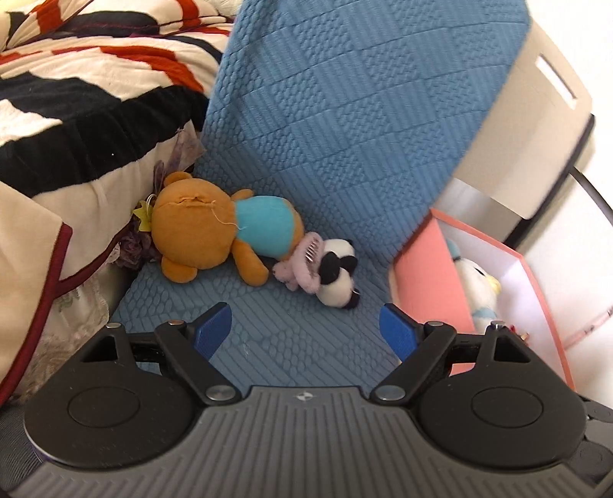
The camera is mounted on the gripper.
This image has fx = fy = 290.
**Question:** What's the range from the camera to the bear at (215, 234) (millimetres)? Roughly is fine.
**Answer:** That's 333 millimetres.

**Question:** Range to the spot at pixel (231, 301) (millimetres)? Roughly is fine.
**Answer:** Close to 358 millimetres.

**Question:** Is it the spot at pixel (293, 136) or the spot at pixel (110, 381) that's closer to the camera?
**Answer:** The spot at pixel (110, 381) is closer.

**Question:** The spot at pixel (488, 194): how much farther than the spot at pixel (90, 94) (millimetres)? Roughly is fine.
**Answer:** It's 250 millimetres farther away.

